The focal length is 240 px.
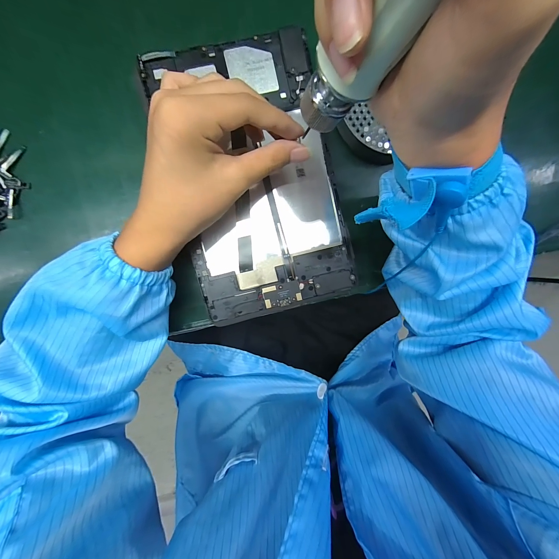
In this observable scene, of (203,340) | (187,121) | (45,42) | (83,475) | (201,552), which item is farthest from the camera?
(203,340)

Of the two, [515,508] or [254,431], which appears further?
[254,431]

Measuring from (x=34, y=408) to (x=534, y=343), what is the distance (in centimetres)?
194.4

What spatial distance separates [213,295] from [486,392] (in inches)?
9.73

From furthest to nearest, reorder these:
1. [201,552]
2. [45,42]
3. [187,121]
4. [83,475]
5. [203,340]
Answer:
1. [203,340]
2. [45,42]
3. [83,475]
4. [201,552]
5. [187,121]

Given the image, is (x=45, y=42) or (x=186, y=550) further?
(x=45, y=42)

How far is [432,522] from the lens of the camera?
0.171 m

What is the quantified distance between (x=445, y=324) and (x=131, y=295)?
27.1cm

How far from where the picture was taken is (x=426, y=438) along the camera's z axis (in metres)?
0.251

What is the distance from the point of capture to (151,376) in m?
1.002

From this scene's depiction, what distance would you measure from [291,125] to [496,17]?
12.1 centimetres

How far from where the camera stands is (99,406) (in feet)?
0.738

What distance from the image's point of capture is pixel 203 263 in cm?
23.3

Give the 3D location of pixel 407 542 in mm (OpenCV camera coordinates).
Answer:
(83, 169, 156)

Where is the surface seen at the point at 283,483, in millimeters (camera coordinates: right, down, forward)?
(3, 183, 217)

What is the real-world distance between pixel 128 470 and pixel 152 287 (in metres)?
0.162

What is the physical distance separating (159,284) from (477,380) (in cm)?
27.7

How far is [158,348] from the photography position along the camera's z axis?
0.229 meters

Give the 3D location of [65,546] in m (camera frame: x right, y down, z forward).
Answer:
(-0.139, 0.173, 0.157)

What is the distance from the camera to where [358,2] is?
3.02 inches

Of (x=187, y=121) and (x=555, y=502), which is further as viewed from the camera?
(x=555, y=502)

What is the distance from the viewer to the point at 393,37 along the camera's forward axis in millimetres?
89

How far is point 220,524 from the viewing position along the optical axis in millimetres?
174
